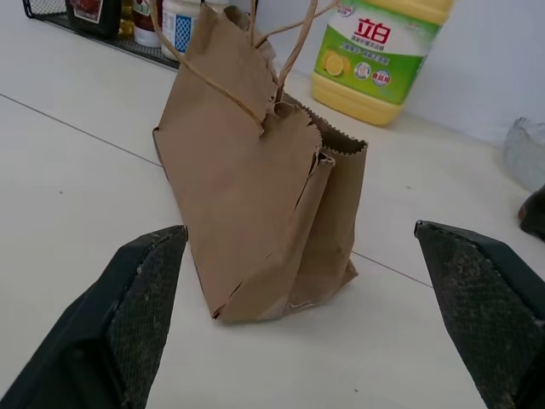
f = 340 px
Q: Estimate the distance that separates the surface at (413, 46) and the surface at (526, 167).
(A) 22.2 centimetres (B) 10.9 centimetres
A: A
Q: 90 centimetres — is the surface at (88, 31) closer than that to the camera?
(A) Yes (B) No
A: A
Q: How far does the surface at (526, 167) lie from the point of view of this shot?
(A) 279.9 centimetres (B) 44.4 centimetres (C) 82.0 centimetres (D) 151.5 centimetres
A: B
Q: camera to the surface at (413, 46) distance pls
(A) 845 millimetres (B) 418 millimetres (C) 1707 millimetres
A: B
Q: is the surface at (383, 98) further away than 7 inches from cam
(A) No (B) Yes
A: B
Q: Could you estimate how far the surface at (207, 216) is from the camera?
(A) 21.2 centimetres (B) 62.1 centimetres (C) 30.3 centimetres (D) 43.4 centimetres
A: A
